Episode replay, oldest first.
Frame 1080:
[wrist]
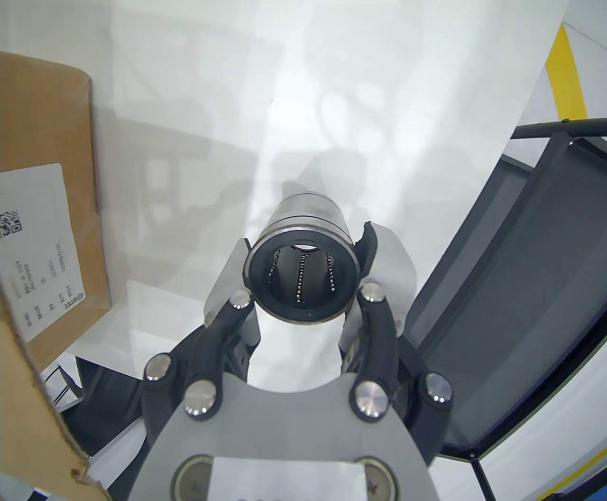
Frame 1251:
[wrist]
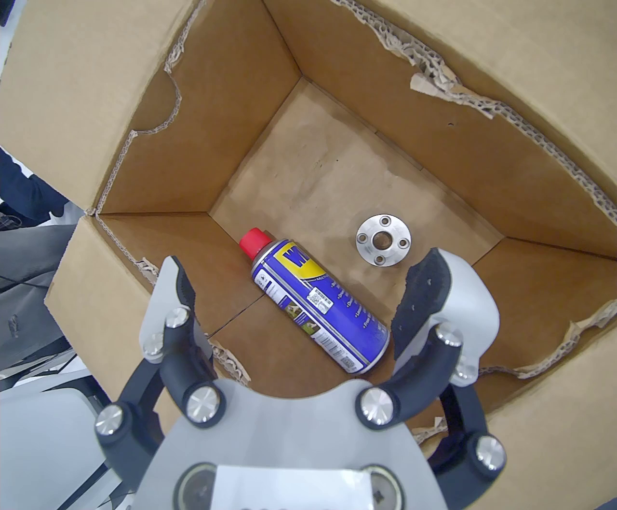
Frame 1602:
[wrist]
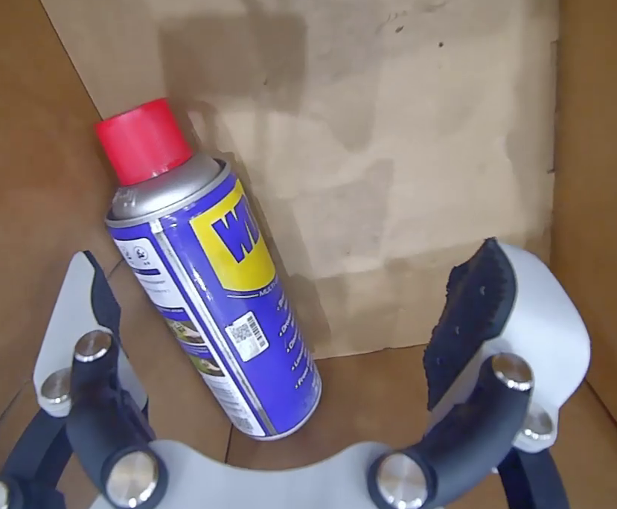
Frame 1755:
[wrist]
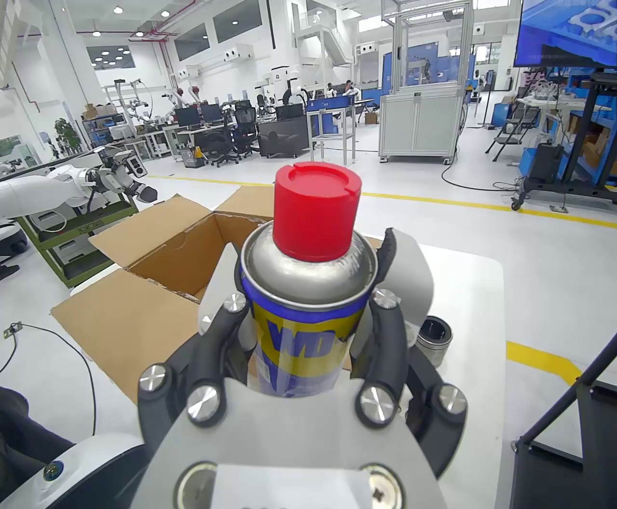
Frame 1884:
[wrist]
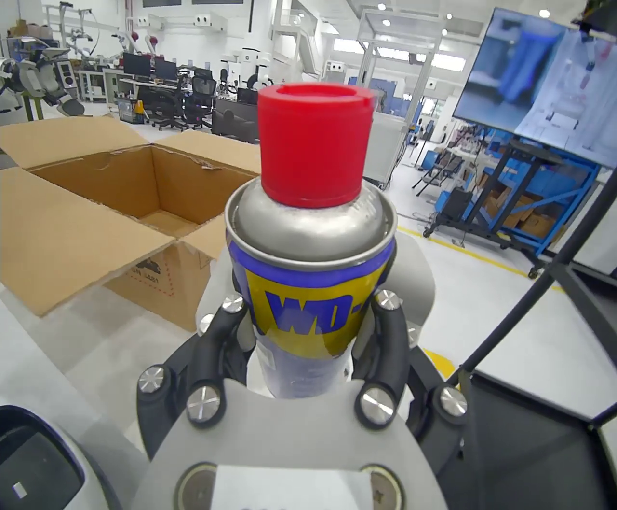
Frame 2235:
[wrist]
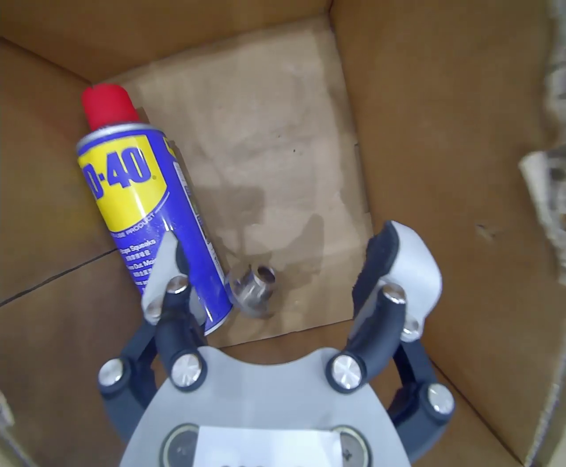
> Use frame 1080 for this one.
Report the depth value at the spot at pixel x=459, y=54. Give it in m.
Roughly 0.129 m.
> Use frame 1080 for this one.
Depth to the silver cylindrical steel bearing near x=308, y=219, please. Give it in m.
Roughly 0.102 m.
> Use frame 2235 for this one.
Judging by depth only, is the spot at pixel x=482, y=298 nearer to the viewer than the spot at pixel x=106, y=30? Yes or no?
Yes.
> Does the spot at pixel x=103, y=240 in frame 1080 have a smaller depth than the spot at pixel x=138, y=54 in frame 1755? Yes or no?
Yes.
